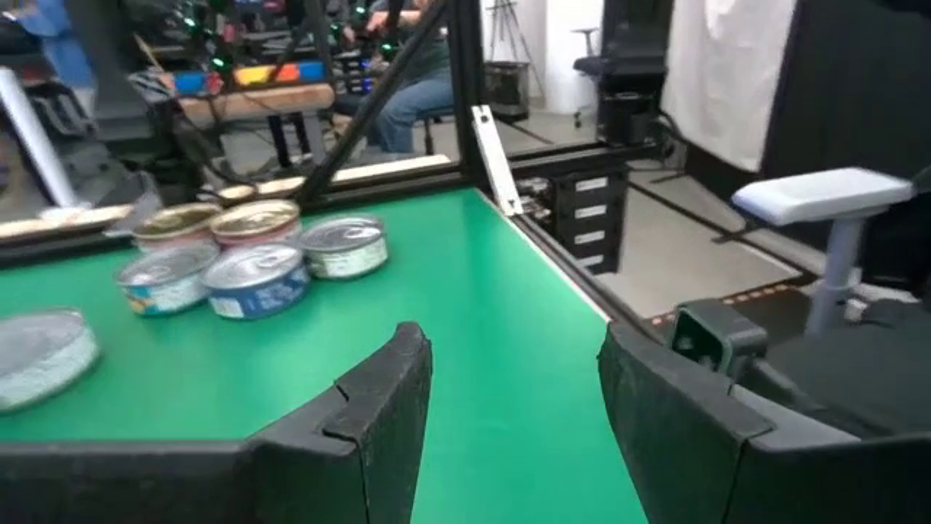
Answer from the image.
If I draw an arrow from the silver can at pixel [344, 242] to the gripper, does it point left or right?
right

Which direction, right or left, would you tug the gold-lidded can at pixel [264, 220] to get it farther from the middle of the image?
left

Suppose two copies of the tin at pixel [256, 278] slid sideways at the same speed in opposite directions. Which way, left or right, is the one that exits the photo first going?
left

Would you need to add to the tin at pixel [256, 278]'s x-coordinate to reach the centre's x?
yes

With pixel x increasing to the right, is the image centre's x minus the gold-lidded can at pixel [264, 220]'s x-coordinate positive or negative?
positive

